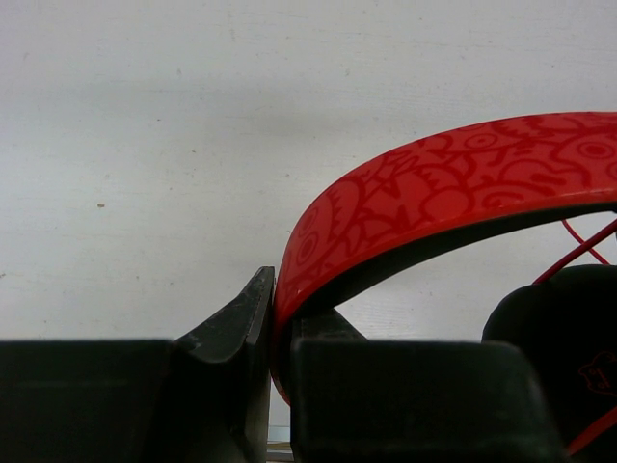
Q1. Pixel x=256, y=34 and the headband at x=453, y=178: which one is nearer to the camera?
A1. the headband at x=453, y=178

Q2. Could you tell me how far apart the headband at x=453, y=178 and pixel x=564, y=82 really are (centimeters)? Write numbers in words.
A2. forty centimetres

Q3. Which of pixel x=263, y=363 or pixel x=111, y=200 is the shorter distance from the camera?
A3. pixel x=263, y=363

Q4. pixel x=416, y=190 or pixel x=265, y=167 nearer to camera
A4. pixel x=416, y=190

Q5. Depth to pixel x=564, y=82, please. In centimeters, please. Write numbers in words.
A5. thirty-seven centimetres

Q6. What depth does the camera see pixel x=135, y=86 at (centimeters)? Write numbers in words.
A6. thirty-seven centimetres

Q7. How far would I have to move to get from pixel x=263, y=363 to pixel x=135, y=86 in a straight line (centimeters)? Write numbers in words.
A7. thirty-seven centimetres

